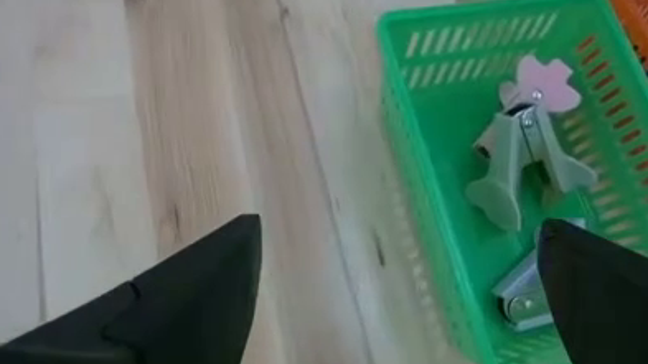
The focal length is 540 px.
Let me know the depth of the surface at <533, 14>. Approximately 235 mm.
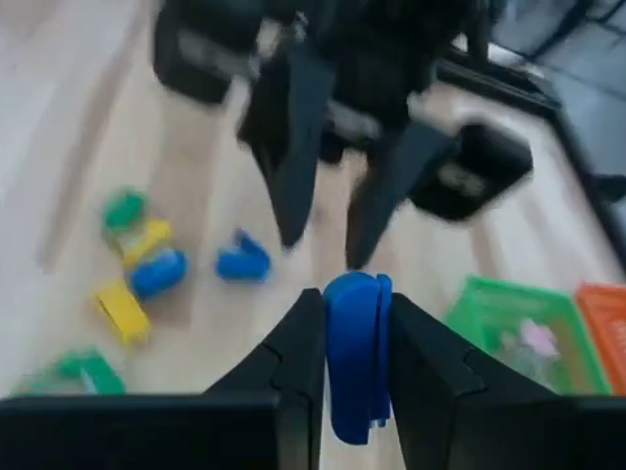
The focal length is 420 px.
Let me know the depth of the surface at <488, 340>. Approximately 366 mm.
